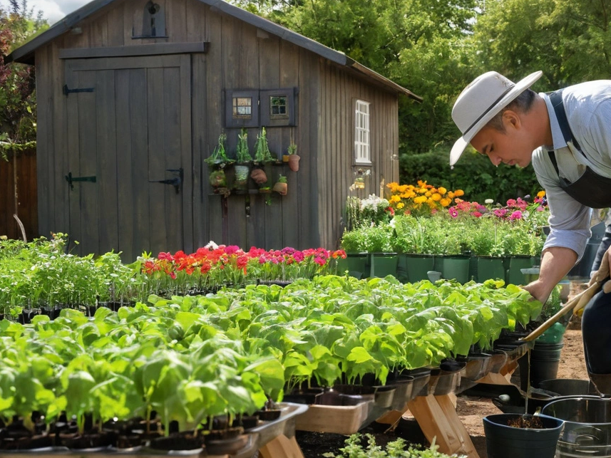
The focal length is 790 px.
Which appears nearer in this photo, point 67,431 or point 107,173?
point 67,431

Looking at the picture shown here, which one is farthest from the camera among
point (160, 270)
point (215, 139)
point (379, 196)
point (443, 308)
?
point (379, 196)

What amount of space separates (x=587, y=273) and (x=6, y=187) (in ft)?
35.7

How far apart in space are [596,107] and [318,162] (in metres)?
6.31

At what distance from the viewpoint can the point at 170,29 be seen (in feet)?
30.8

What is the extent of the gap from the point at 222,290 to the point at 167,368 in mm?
1902

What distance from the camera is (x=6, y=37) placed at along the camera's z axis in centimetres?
1368

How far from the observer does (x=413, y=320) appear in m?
2.65

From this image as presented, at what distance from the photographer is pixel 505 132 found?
299 cm

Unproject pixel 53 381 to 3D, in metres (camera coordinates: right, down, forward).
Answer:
(-0.58, 0.35, 1.86)

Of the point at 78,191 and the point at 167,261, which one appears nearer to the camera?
the point at 167,261

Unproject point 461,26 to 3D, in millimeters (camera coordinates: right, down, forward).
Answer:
(5676, -7367, 28288)

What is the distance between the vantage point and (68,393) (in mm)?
1754

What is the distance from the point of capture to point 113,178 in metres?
9.66

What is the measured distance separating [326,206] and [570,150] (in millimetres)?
6427

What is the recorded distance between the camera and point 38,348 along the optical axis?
2.09 meters

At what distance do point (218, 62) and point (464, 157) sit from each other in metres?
8.80

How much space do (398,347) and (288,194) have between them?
6.85 m

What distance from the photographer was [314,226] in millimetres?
9052

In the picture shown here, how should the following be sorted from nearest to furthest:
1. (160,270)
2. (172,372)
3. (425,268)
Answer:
(172,372) → (160,270) → (425,268)

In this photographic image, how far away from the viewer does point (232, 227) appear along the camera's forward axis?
9.32 metres

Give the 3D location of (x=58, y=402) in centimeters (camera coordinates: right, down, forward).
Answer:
(-54, 38, 177)

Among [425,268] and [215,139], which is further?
[215,139]
